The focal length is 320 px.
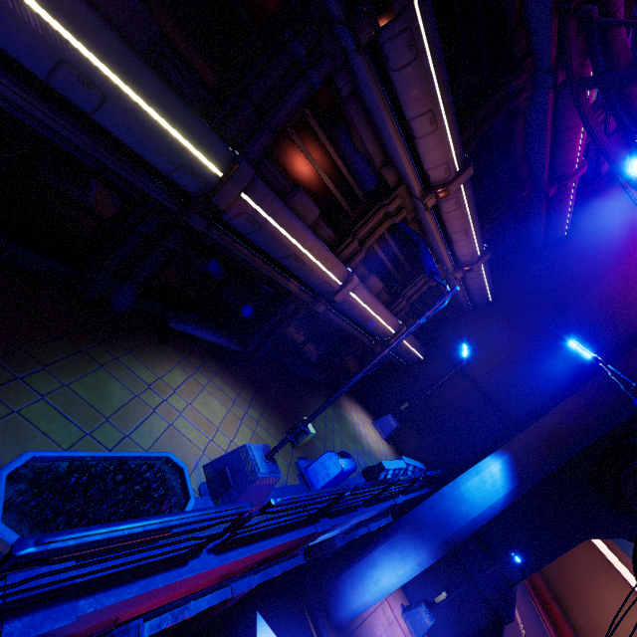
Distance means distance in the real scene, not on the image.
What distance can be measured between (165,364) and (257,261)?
3.41m

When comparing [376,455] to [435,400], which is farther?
[435,400]

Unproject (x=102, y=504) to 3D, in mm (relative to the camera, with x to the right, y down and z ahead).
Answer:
(-2558, 2194, 3764)

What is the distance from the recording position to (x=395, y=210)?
10.2 m

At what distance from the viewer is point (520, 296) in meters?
16.4

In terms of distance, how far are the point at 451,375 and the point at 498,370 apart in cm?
220

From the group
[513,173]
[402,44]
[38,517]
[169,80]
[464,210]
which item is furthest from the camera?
[513,173]

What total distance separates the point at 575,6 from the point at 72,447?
1299 centimetres

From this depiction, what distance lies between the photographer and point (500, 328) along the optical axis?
16.4 metres

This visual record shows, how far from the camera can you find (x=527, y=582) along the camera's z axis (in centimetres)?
3275

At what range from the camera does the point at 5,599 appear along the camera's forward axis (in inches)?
117

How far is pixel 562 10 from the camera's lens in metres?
7.11

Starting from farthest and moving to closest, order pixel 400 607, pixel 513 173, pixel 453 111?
pixel 400 607 > pixel 513 173 > pixel 453 111

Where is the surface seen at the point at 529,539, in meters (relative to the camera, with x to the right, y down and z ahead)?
(9.50, 9.99, 14.37)

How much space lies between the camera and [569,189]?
13.1m

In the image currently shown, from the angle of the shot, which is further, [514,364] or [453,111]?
[514,364]

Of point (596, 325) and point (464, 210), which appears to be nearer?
point (464, 210)

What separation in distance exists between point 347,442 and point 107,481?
32.2 feet

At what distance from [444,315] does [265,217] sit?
13.5 meters

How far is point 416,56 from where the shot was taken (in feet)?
21.1

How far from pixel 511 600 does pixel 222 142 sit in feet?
66.2

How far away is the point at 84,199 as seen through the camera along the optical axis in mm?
6422

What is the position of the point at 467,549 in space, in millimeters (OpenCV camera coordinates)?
(6979, 10853, 14938)
